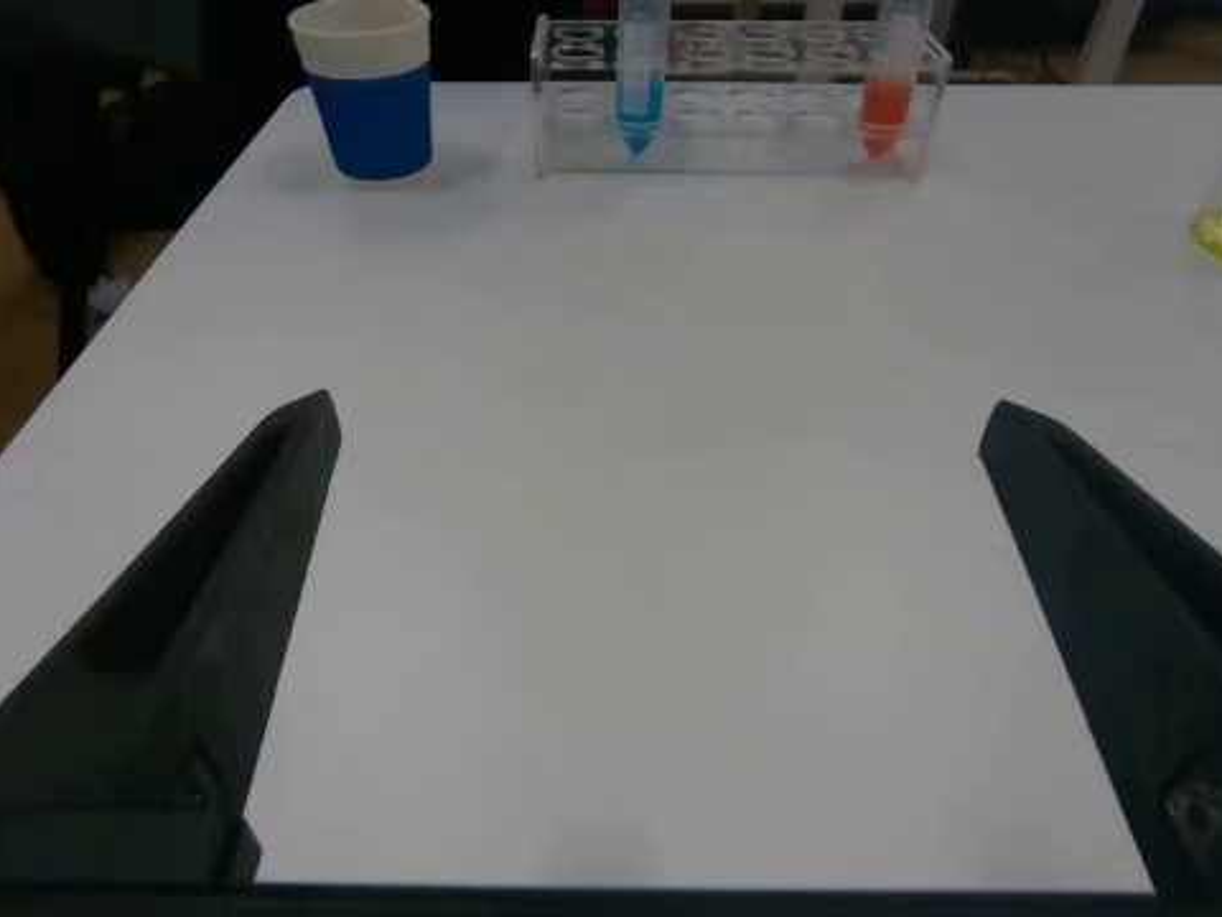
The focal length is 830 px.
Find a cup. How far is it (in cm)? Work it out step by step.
Pixel: (380, 136)
Edges: (310, 91), (427, 88)
Size in pixels = sqrt((427 - 310)^2 + (91 - 88)^2) = 117 px
Real size: about 6.5 cm
Depth = focal length * real size / size in pixels = 830 * 6.5 / 117 = 46.1 cm
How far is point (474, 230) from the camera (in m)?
0.460
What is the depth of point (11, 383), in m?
1.536
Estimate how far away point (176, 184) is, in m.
1.177
